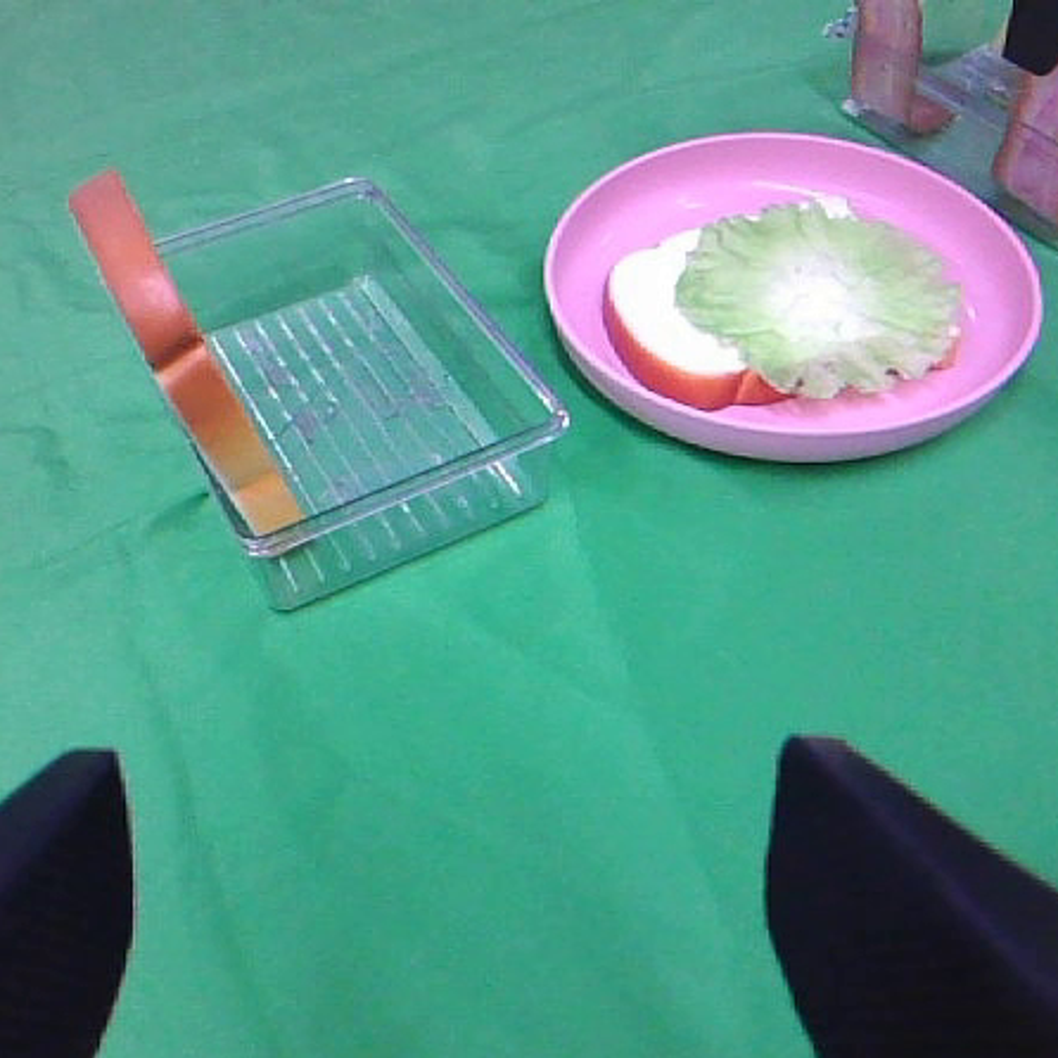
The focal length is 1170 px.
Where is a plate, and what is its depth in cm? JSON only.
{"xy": [677, 188], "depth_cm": 58.1}
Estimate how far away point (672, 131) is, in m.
0.652
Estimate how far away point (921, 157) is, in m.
0.616
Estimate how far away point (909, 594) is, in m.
0.436
